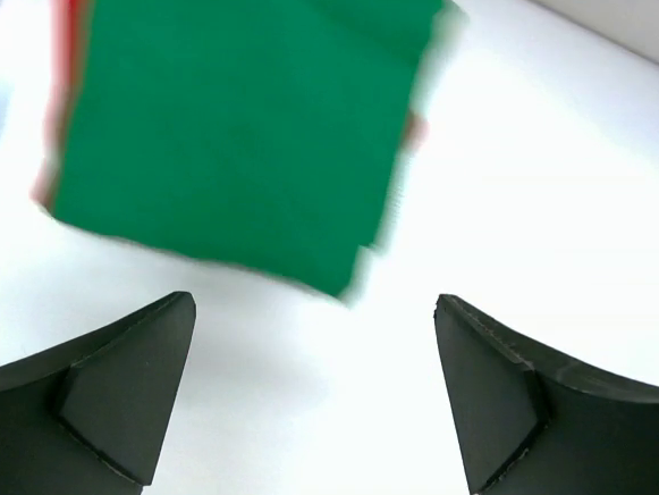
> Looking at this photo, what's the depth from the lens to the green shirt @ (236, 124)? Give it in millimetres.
302 mm
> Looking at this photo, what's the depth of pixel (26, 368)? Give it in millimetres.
84 mm
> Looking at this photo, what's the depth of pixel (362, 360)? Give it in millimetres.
357 mm
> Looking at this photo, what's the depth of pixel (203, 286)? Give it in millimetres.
329 mm
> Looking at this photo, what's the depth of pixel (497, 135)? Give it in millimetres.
361 mm
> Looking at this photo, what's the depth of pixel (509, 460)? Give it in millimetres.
89 mm
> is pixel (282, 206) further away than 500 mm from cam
no
